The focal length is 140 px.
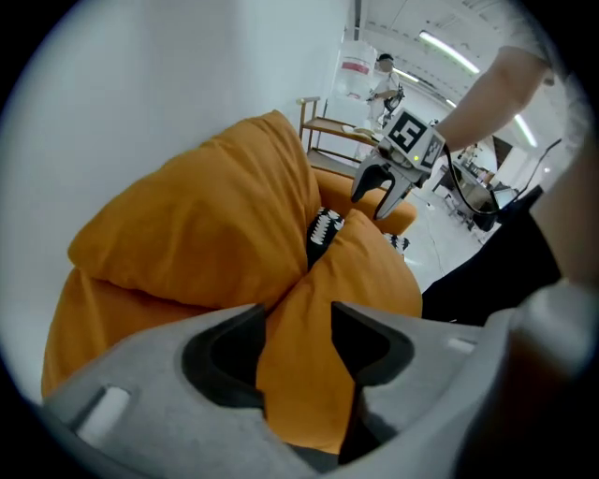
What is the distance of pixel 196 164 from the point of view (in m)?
0.122

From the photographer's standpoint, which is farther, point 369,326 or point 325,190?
point 325,190

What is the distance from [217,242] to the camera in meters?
0.126

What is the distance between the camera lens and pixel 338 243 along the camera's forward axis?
28.6 cm

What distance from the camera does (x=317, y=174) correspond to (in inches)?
19.65

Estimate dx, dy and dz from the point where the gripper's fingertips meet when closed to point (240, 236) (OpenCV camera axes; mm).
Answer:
(-69, -55, 30)

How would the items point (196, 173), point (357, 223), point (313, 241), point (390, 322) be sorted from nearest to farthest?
point (390, 322) → point (196, 173) → point (357, 223) → point (313, 241)

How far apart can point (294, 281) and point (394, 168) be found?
0.263 m

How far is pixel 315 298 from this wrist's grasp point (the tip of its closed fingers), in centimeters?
9.4

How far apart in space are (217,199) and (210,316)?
109 millimetres

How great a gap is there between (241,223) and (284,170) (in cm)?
16.2

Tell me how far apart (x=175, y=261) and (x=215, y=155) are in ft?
0.423

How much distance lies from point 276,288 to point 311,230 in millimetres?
318

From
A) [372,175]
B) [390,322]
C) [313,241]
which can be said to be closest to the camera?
[390,322]

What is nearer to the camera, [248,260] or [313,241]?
[248,260]

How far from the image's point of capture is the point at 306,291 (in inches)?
8.25

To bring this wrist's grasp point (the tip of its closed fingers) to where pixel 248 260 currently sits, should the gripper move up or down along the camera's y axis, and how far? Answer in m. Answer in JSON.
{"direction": "up", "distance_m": 0.029}

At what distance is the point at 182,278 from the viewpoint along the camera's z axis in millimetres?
102

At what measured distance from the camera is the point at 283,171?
0.248 m

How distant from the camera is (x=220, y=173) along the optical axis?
138 mm

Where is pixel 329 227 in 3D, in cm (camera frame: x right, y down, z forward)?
(11.1, -3.7, 49.9)

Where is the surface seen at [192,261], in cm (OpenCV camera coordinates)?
(-9.7, 2.1, 11.0)

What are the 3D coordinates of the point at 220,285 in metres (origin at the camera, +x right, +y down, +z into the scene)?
(-0.081, 0.050, 0.132)

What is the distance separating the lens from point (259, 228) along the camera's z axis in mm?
166

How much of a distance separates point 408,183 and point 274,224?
8.89 inches

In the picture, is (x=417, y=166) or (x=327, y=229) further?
(x=327, y=229)

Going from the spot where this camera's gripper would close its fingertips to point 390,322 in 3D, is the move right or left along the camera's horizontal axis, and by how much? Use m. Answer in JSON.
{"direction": "right", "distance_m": 0.038}
